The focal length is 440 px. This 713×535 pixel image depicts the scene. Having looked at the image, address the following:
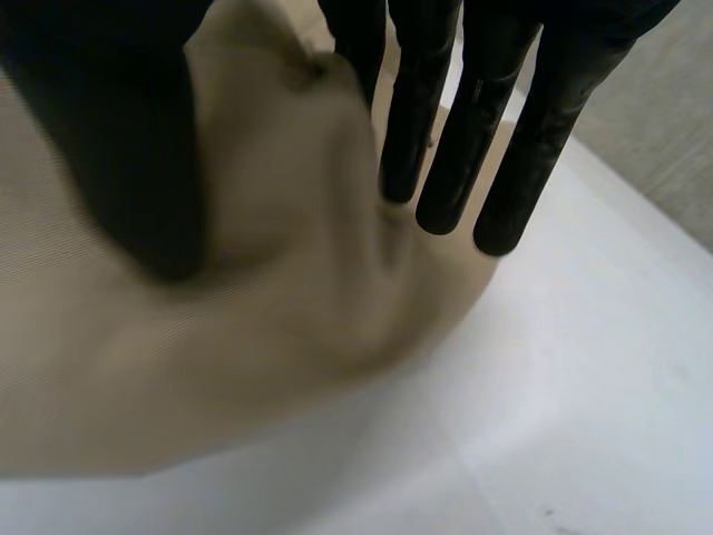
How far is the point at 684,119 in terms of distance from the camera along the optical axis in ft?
1.772

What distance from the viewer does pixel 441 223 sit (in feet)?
0.437

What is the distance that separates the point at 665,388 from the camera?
0.241m

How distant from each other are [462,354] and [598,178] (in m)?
0.419

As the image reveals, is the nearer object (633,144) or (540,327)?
(540,327)

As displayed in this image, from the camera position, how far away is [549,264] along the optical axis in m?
0.284

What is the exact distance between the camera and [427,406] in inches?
6.38

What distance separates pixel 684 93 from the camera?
0.539 meters

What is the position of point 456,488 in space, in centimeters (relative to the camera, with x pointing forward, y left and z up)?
(14.3, -3.4, -7.4)

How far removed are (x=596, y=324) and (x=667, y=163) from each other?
1.411 feet

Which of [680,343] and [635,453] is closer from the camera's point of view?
[635,453]

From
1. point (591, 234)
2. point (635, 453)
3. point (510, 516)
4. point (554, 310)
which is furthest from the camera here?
point (591, 234)

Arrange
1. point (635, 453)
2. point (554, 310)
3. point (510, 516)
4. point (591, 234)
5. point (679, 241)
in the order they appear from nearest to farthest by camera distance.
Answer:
point (510, 516)
point (635, 453)
point (554, 310)
point (591, 234)
point (679, 241)

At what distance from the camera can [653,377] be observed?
0.243 metres

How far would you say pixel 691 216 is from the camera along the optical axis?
0.540 m

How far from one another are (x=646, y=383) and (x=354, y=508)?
0.192 meters

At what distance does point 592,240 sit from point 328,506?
31.2 cm

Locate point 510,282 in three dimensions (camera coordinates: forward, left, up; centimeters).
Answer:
(24.7, -8.9, -1.0)

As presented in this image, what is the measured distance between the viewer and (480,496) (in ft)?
0.475

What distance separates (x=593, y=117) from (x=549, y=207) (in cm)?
36.2

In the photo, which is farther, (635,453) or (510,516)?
(635,453)

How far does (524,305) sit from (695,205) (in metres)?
0.457

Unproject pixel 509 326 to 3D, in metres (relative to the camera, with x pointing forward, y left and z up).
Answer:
(0.219, -0.078, -0.031)
